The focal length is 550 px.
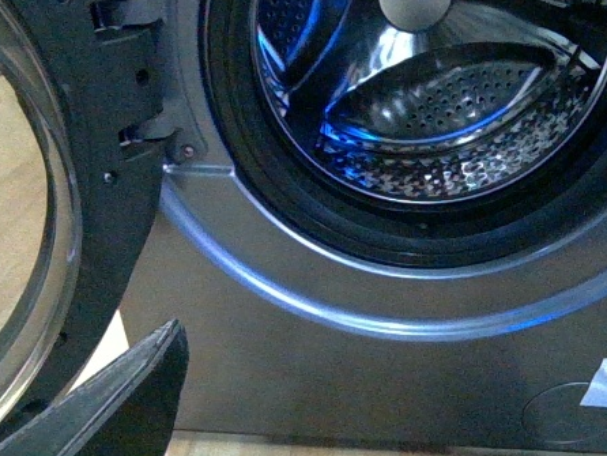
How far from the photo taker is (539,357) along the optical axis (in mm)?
562

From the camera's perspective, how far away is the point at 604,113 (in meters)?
0.473

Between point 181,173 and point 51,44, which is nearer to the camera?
point 51,44

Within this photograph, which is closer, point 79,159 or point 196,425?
point 79,159

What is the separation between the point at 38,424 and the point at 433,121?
701 millimetres

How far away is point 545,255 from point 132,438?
1.605ft

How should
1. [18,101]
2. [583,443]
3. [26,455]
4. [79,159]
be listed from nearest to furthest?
[26,455] < [18,101] < [79,159] < [583,443]

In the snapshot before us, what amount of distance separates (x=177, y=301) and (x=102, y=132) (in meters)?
0.229

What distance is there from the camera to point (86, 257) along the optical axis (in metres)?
0.410

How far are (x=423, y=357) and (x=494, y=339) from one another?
79mm

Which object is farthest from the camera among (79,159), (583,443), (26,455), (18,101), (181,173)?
(583,443)

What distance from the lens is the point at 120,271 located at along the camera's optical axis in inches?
17.70

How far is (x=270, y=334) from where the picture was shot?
0.586 m

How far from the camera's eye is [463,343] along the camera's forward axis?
0.564 metres

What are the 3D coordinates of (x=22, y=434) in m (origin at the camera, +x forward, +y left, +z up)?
(0.072, 0.036, -0.027)

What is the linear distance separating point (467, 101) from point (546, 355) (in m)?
0.354

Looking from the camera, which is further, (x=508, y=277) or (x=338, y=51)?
(x=338, y=51)

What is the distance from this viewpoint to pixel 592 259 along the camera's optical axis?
1.621 ft

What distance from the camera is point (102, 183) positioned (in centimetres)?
40.5

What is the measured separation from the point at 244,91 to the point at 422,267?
237mm

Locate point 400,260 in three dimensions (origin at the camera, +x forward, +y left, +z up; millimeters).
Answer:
(535, -97, -33)

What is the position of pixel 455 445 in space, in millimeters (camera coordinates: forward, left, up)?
(680, -196, -282)

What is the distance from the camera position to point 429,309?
0.548 m
